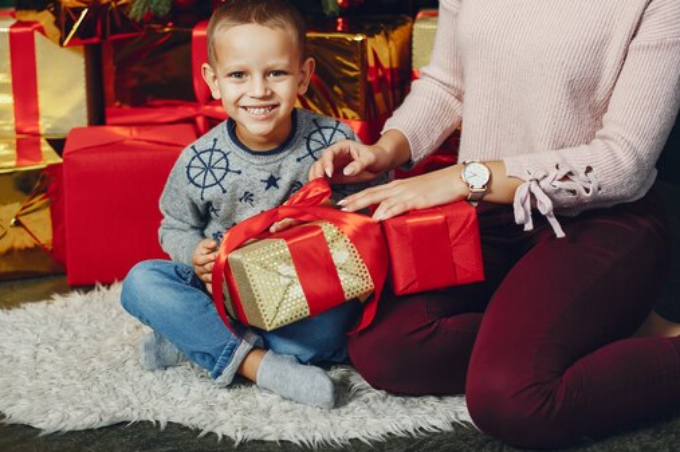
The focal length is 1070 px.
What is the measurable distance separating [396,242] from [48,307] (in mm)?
864

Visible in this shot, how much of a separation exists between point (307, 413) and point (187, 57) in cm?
104

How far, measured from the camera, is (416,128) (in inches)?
78.7

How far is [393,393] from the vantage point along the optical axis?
73.2 inches

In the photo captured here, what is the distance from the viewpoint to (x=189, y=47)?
249 cm

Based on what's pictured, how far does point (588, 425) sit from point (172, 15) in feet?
4.70

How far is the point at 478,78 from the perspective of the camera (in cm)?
191

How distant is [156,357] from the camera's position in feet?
6.41

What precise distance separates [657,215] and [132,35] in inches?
50.4

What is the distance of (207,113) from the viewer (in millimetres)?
2489

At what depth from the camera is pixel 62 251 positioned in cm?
244

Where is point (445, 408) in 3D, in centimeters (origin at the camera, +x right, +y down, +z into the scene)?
(18, 31, 182)

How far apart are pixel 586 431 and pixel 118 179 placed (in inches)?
45.4

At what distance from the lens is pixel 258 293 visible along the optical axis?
1.73 m

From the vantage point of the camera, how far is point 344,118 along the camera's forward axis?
244 centimetres

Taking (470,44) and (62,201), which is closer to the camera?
(470,44)

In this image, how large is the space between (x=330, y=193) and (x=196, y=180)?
28cm

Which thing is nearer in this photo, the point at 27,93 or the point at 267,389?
the point at 267,389

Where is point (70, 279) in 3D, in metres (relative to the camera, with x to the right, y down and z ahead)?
(-0.60, 0.12, 2.38)

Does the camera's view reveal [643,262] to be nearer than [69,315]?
Yes

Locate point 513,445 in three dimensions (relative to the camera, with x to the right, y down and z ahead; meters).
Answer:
(0.28, 0.35, 1.71)
